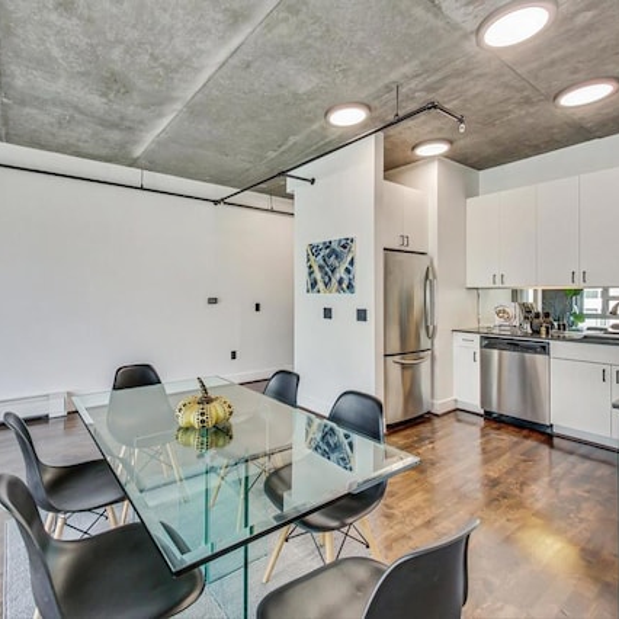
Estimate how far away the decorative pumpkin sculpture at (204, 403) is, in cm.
201.2
